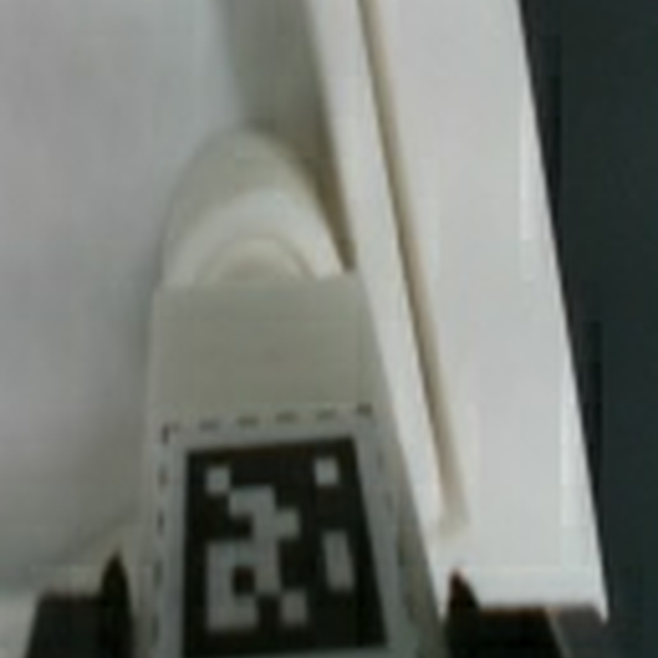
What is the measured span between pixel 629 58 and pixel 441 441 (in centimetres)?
5.9

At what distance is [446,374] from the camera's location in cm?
13.6

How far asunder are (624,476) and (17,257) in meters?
0.125

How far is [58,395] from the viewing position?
0.505 feet

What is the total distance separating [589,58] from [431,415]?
5.3 centimetres

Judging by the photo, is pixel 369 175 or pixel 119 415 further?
pixel 119 415

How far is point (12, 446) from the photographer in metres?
0.155

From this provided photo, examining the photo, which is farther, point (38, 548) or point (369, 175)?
point (38, 548)

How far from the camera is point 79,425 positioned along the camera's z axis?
15.6 centimetres

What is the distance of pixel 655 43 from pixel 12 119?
12.1cm

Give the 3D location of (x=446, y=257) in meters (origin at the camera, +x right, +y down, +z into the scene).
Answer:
(0.019, -0.007, 0.132)

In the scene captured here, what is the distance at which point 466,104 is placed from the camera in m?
0.127

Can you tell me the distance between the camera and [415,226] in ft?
0.428

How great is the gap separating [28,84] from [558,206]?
0.335 ft

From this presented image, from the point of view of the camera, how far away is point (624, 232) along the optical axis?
0.165 m

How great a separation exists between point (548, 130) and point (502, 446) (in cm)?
4.0

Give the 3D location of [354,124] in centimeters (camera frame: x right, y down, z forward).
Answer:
(0.4, -1.8, 12.6)

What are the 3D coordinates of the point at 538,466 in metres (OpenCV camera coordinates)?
(0.035, 0.013, 0.141)

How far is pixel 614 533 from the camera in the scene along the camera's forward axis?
6.99 inches

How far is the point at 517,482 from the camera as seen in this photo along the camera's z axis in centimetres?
14.1
